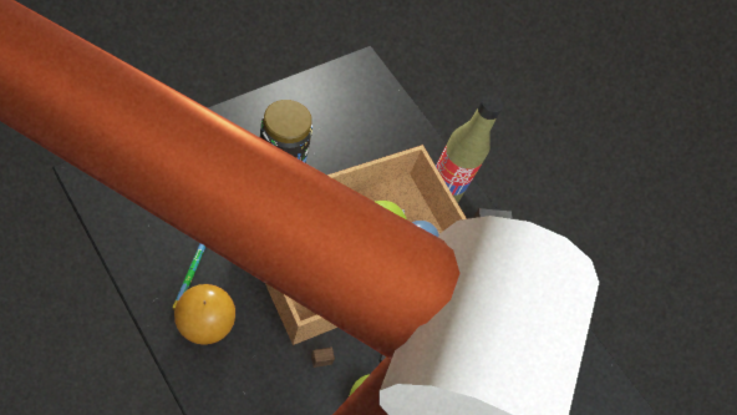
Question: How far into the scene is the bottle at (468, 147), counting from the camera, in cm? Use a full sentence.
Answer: The distance from the camera to the bottle at (468, 147) comes out to 99.5 cm.

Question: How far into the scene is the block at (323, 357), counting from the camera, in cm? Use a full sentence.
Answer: The distance from the camera to the block at (323, 357) comes out to 93.1 cm.

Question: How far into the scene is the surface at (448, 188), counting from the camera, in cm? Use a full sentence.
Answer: The distance from the camera to the surface at (448, 188) comes out to 107.7 cm.

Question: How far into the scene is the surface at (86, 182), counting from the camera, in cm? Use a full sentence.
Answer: The distance from the camera to the surface at (86, 182) comes out to 102.2 cm.

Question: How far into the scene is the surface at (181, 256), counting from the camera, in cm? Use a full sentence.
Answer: The distance from the camera to the surface at (181, 256) comes out to 99.3 cm.

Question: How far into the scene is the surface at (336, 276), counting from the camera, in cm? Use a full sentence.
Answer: The distance from the camera to the surface at (336, 276) comes out to 32.1 cm.

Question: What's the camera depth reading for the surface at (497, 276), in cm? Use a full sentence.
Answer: Looking through the camera, the surface at (497, 276) is about 31.1 cm away.

